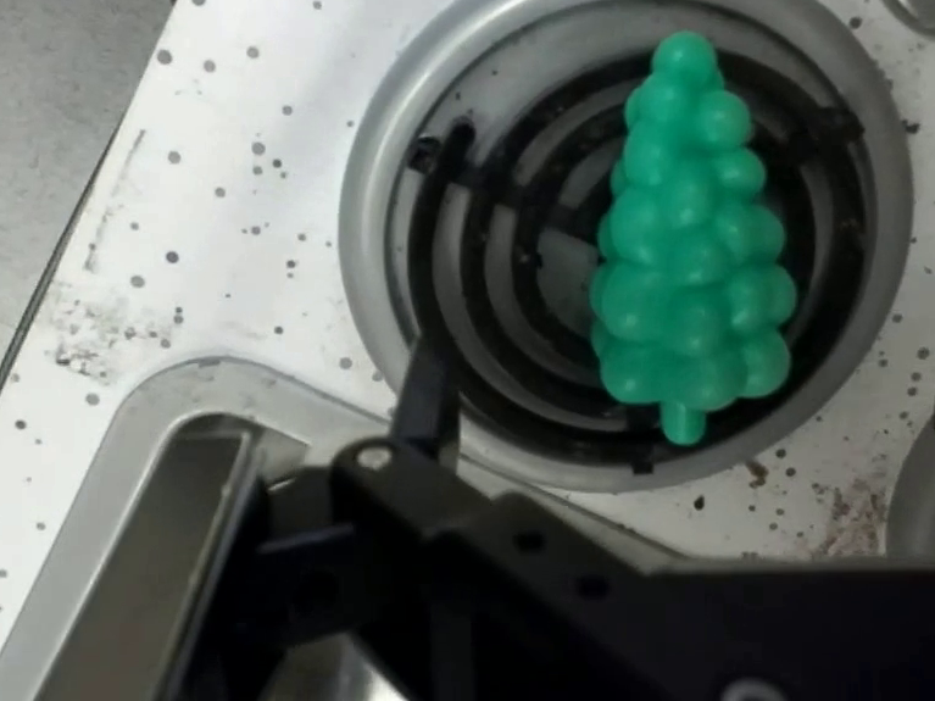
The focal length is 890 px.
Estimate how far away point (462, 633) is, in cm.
9.5
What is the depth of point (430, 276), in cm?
21.0
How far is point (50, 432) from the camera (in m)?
0.228
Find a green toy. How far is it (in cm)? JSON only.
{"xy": [691, 284], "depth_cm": 17.9}
